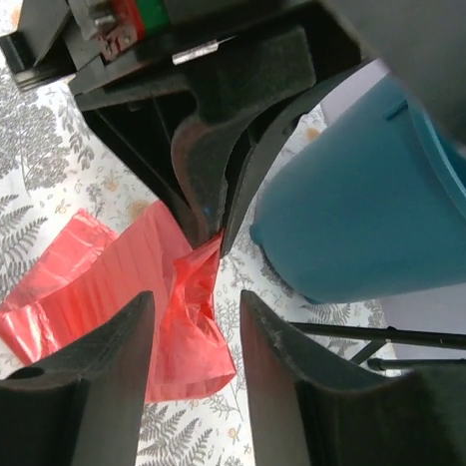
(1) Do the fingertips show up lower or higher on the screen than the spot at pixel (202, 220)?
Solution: lower
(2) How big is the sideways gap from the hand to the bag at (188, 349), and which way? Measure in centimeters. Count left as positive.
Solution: +0.4
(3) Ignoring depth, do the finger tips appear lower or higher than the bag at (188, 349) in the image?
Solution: higher
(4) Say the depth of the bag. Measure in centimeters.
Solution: 16.1
